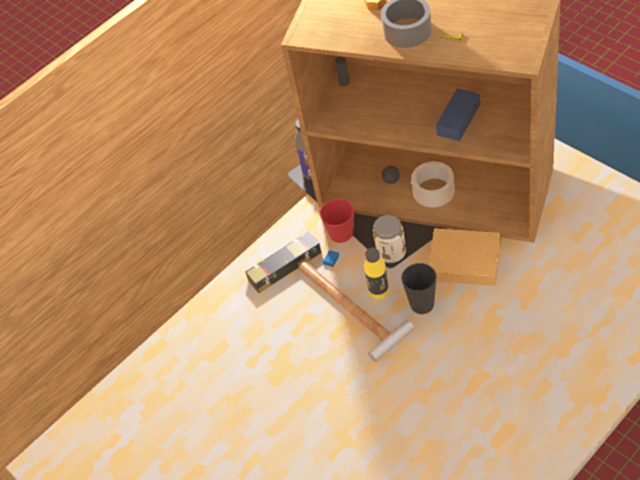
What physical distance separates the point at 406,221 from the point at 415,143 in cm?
26.2

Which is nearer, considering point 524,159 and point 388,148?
point 524,159

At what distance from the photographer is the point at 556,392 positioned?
6.959ft

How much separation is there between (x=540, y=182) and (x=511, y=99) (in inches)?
7.32

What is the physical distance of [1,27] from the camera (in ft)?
14.161

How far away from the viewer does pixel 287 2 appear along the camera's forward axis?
262.9 centimetres

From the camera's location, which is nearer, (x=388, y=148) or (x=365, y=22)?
(x=365, y=22)

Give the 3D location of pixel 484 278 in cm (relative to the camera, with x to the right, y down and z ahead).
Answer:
(35.0, 8.2, 228.1)

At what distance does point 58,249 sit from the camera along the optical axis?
2.462 metres

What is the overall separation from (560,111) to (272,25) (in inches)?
29.14

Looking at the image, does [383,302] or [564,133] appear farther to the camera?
[564,133]

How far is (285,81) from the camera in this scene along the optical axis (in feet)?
9.117

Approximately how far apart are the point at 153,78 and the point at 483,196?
79.3 centimetres

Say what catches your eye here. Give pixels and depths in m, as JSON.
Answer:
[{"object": "block", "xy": [458, 114], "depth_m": 2.214}, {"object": "ball", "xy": [390, 174], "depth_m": 2.461}]

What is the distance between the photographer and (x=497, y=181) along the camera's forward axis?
245.3 cm

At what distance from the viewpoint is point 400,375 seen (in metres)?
2.196

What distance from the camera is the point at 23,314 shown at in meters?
2.483

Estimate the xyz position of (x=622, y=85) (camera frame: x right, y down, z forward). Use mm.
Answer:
(689, -352, 2442)
